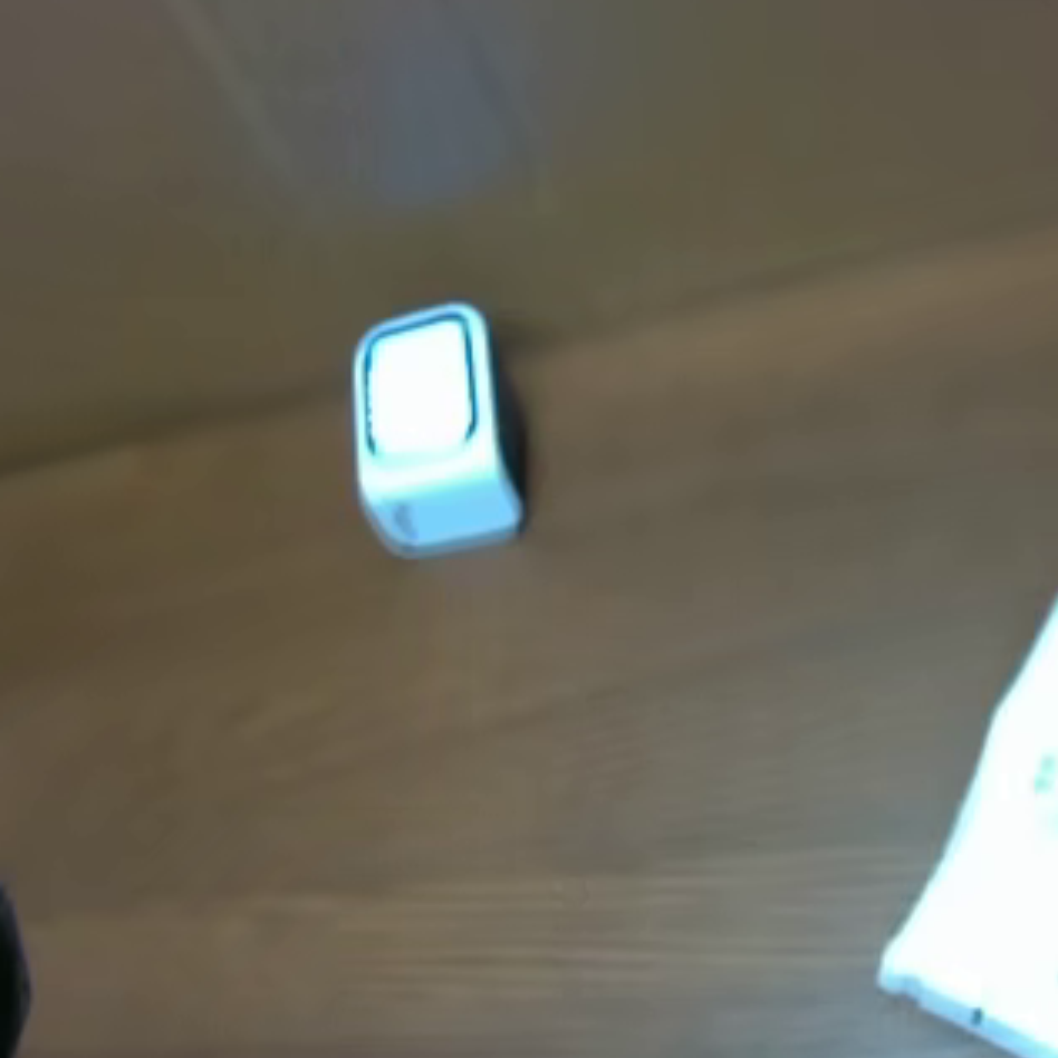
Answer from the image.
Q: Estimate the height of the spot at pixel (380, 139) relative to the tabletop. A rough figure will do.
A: 177 millimeters
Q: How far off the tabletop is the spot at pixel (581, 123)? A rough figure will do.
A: 150 millimeters
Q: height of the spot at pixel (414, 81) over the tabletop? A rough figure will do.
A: 204 millimeters
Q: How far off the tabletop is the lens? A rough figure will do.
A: 493 millimeters
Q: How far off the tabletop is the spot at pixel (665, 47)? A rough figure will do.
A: 179 millimeters
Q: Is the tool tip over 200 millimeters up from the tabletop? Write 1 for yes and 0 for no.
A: 1
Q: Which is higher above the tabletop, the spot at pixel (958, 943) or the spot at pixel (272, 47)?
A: the spot at pixel (272, 47)
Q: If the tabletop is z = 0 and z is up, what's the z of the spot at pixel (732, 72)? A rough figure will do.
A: 153 millimeters
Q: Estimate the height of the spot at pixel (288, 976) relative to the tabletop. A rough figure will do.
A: 0 millimeters
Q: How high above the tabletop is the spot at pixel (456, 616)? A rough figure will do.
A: 0 millimeters
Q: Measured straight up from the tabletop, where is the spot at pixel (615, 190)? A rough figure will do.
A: 100 millimeters
